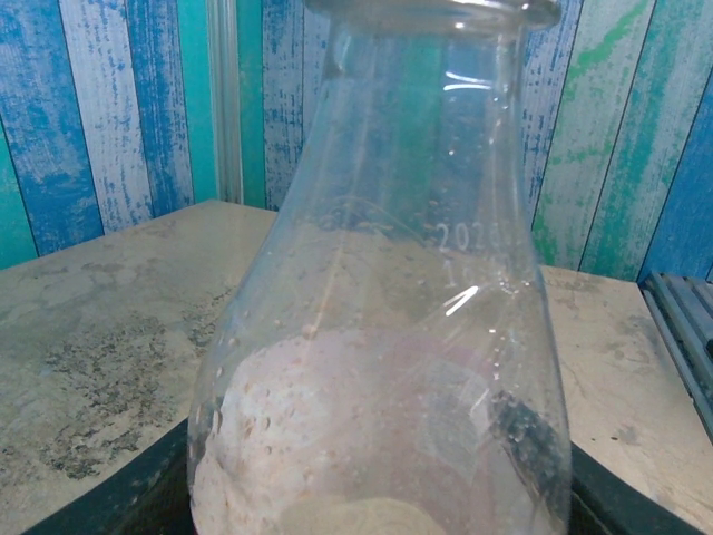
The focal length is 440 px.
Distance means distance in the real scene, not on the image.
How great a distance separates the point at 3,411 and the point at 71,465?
3.23 inches

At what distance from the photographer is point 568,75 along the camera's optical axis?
583 mm

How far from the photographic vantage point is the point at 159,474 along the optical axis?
63mm

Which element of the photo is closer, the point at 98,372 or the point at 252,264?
the point at 98,372

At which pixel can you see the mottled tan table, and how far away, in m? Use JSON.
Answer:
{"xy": [100, 323], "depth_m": 0.408}

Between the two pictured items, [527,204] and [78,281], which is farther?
[527,204]

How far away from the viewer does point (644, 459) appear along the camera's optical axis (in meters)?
0.302

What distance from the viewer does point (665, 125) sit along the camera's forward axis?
1.846ft

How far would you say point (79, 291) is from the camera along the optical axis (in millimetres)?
461

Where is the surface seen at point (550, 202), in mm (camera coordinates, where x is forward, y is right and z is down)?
(649, 288, -98)

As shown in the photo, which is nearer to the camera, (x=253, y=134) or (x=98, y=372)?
(x=98, y=372)

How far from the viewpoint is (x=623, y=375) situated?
391mm

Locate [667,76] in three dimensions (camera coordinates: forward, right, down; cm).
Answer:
(54.5, 39.2, -24.3)

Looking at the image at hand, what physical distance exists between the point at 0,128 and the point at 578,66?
71.2cm

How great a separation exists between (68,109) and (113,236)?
17.1cm

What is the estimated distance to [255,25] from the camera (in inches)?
28.85

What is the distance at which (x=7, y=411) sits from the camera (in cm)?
30.1

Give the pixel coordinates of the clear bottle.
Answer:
[379,334]

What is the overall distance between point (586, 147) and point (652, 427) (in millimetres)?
411
